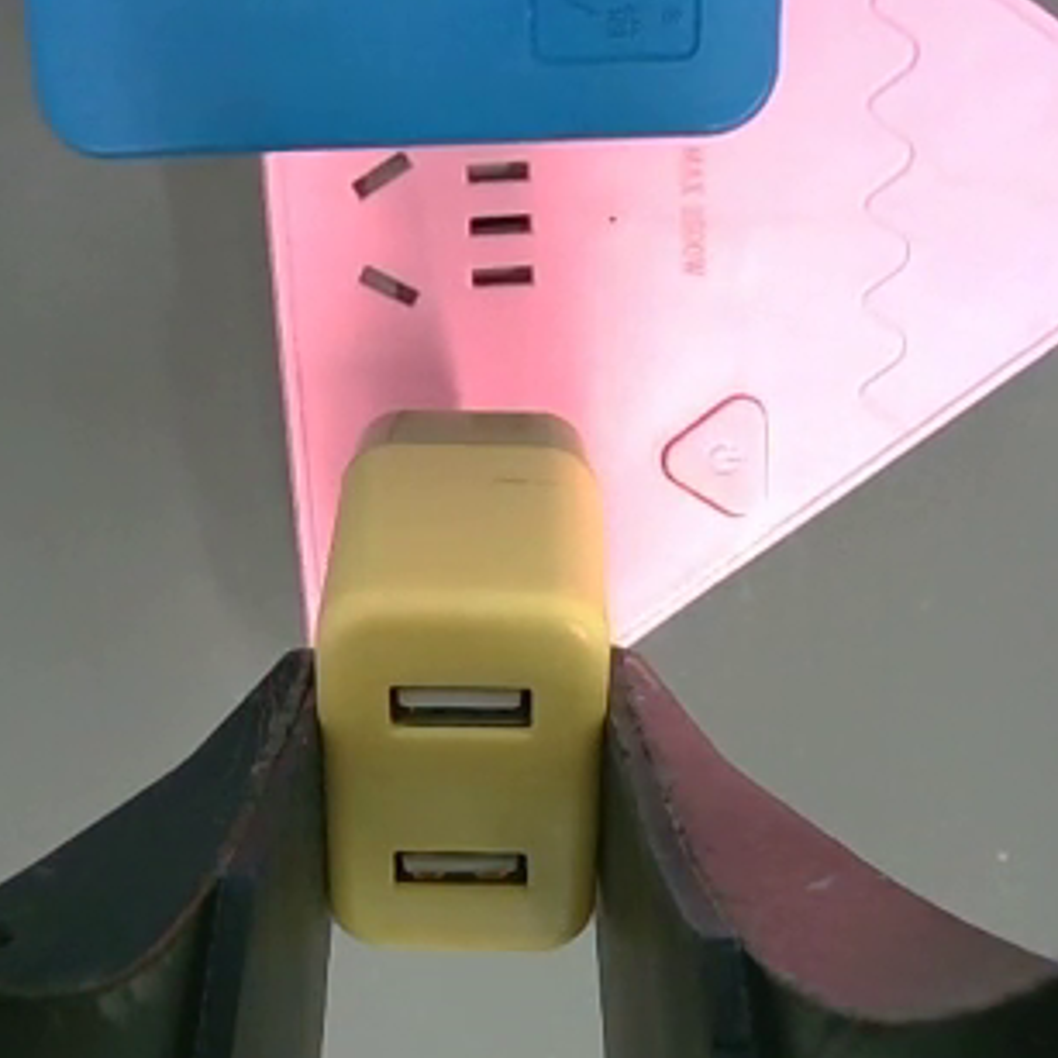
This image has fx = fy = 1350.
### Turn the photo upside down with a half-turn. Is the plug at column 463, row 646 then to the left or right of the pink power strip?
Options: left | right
right

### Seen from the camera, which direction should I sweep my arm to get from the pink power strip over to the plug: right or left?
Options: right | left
left

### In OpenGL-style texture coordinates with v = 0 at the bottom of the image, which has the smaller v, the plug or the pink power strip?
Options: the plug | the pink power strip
the plug

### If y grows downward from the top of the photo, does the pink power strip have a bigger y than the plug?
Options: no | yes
no

